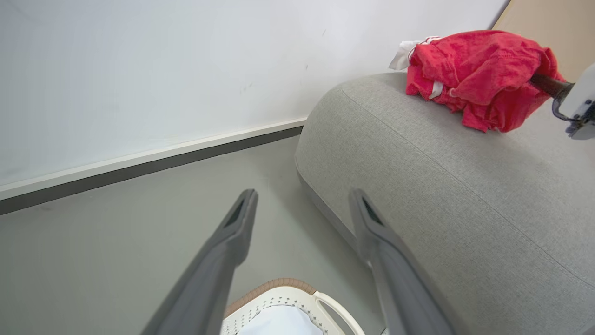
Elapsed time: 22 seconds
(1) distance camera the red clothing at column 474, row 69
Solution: Approximately 339 mm
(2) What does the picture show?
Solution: A gripper's two dark fingers point towards a grey floor with a basket at the bottom, beside a grey upholstered seat with red cloth on it.
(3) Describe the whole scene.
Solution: A grey upholstered seat stands on a grey floor near a white wall with a dark strip along its base. A bunched red cloth is on top of the seat, with part of another gripper or tool touching it at the right edge. Two dark gripper fingers reach in from the bottom, with a light basket partly visible between them.
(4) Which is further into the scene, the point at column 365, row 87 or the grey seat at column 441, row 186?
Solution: The point at column 365, row 87
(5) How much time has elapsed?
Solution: 22 seconds have elapsed.
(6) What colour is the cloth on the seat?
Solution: Bright red
